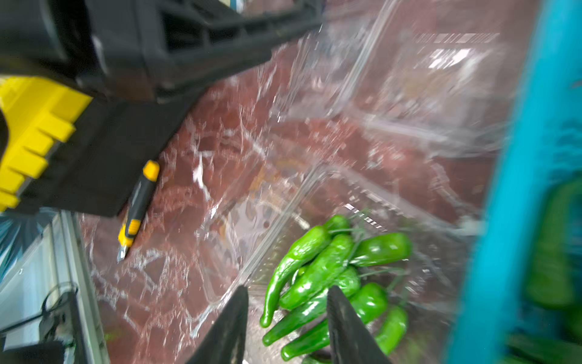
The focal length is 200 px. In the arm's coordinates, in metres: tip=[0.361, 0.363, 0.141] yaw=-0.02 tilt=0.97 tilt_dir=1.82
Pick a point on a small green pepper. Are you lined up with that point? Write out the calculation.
Small green pepper: at (330, 263)
Going straight down, the gripper lands at: (332, 291)
Gap right in the image ≈ 0.007 m
Gap up in the image ≈ 0.021 m
Image right, in the arm's axes = (cos(yaw), sin(yaw)) = (cos(-0.02), sin(-0.02)) = (1.000, -0.020)
Image up, in the arm's axes = (-sin(yaw), cos(yaw)) = (0.020, 1.000)
Move = gap right * image right + gap up * image up = 0.007 * (1.000, -0.020) + 0.021 * (0.020, 1.000) = (0.007, 0.021) m
Target = tip + move = (0.361, 0.363) + (0.007, 0.021) = (0.368, 0.384) m
Length of the move = sqrt(0.007^2 + 0.021^2) = 0.022 m
Lined up (within 0.02 m)? 0.022 >= 0.02, so no
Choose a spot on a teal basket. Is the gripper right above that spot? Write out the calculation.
Teal basket: at (498, 283)
Going straight down, the gripper lands at: (332, 291)
Gap right in the image ≈ 0.087 m
Gap up in the image ≈ 0.006 m
Image right, in the arm's axes = (cos(yaw), sin(yaw)) = (cos(-0.02), sin(-0.02)) = (1.000, -0.020)
Image up, in the arm's axes = (-sin(yaw), cos(yaw)) = (0.020, 1.000)
Move = gap right * image right + gap up * image up = 0.087 * (1.000, -0.020) + 0.006 * (0.020, 1.000) = (0.087, 0.004) m
Target = tip + move = (0.361, 0.363) + (0.087, 0.004) = (0.448, 0.367) m
Length of the move = sqrt(0.087^2 + 0.004^2) = 0.087 m
Lined up (within 0.02 m)? 0.087 >= 0.02, so no
